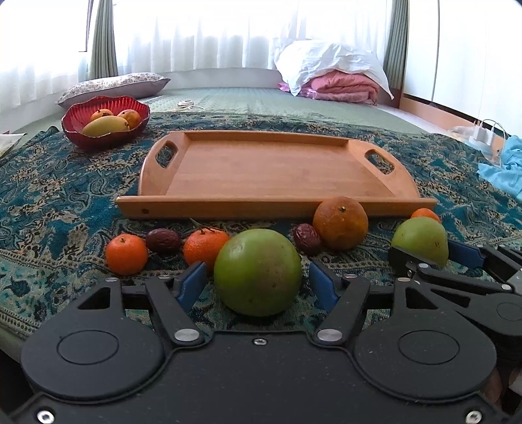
Can you estimate how wide the smooth green apple actually is? I need it in cm. Number only.
5.1
Figure out whether the bare wooden tray or the smooth green apple is nearer the camera.
smooth green apple
